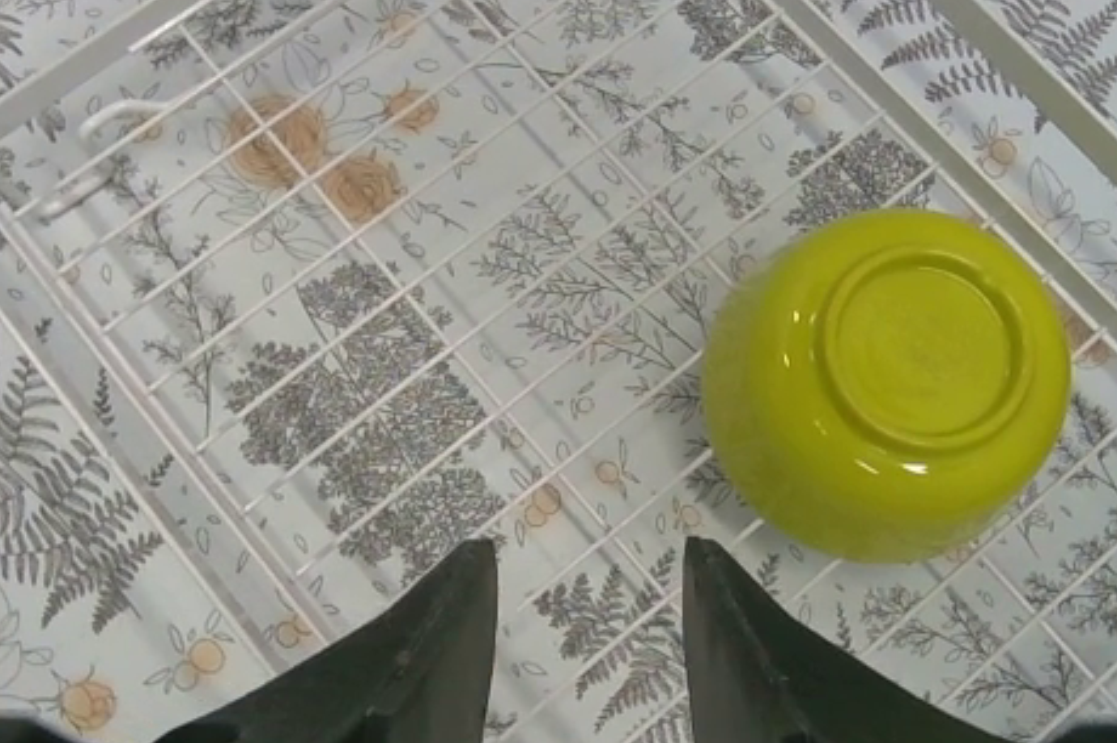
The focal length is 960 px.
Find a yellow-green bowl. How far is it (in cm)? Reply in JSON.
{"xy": [889, 367], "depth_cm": 25.9}
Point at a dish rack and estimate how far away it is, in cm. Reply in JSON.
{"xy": [494, 292], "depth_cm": 36.2}
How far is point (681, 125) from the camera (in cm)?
37.7
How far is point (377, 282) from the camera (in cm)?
36.3
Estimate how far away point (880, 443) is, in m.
0.256
